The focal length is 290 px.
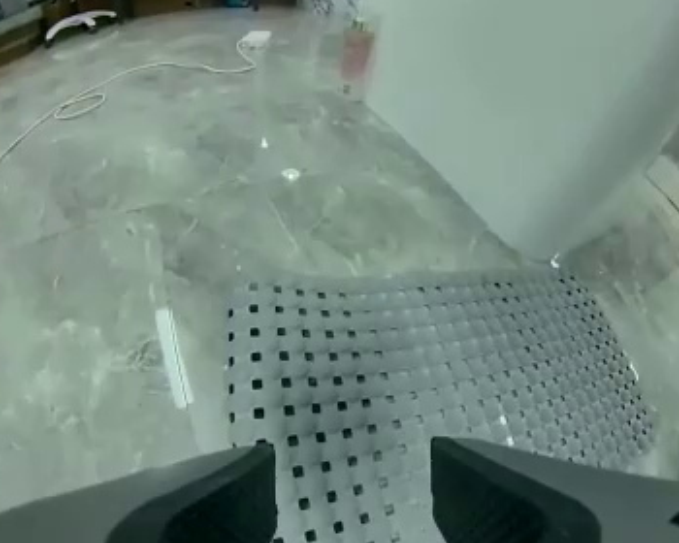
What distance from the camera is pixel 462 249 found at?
0.478m

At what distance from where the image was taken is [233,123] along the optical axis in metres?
0.622

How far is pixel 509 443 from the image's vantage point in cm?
28.3

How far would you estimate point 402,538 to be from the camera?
214 mm

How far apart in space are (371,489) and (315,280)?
0.851 ft

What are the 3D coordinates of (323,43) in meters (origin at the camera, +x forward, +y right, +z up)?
(1.204, -0.081, 1.060)

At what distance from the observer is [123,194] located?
44.3cm

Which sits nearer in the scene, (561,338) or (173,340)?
(173,340)

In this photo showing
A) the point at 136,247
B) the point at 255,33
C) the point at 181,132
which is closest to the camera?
the point at 136,247

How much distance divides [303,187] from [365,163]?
0.156 metres

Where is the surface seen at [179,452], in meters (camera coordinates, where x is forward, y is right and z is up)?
(0.240, -0.161, -0.176)

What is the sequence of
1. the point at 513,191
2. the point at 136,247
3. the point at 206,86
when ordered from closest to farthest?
the point at 136,247, the point at 513,191, the point at 206,86

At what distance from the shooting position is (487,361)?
0.349 metres

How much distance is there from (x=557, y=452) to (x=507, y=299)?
235 mm

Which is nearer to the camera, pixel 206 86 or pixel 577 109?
pixel 577 109

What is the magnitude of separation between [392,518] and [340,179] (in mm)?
519

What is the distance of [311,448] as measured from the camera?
26.0 cm

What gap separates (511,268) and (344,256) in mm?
297

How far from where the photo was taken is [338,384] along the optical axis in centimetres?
30.5

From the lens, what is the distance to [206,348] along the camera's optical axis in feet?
1.025

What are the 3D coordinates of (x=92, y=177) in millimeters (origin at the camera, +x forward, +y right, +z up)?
(464, -469, 190)

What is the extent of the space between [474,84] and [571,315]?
0.449 meters

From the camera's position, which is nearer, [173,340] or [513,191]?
[173,340]
